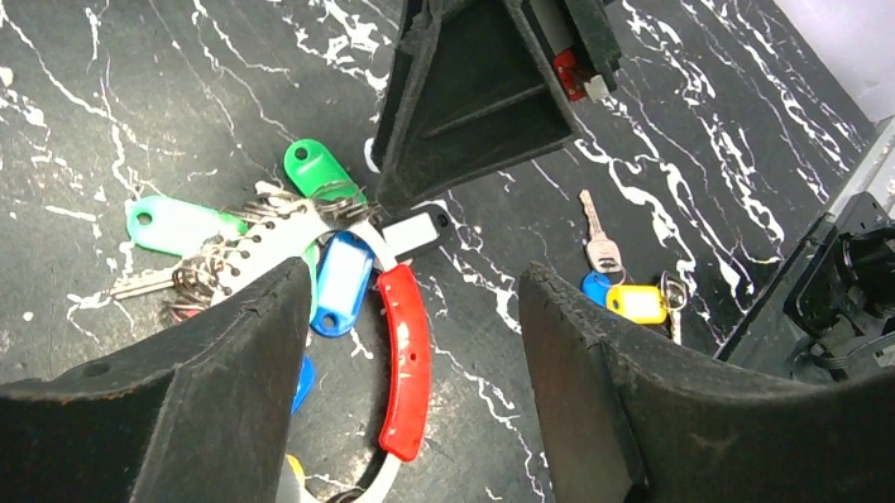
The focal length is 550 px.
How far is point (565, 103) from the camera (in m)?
0.185
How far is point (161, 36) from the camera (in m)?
0.257
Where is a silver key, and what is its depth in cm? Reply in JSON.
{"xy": [603, 253], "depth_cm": 32.1}
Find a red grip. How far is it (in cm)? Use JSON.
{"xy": [398, 288], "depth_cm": 24.5}
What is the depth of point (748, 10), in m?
0.544
